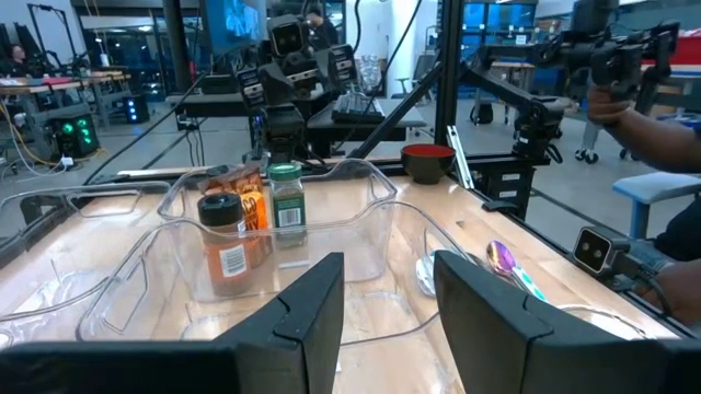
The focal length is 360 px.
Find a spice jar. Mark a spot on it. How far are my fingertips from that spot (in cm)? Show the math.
Where the fingertips would meet: pixel (386, 262), depth: about 11.0 cm
Spice jar: pixel (220, 207), depth: about 36.2 cm
Forward = object depth - fingertip depth = 36.2 - 11.0 = 25.2 cm
Right of the fingertips: about -14.6 cm
Down from the fingertips: about -1.2 cm
Total distance = sqrt(forward^2 + right^2 + down^2) = sqrt(25.2^2 + (-14.6)^2 + (-1.2)^2) = 29.1 cm
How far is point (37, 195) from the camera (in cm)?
59.8
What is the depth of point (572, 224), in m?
2.25
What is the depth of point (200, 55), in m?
1.05
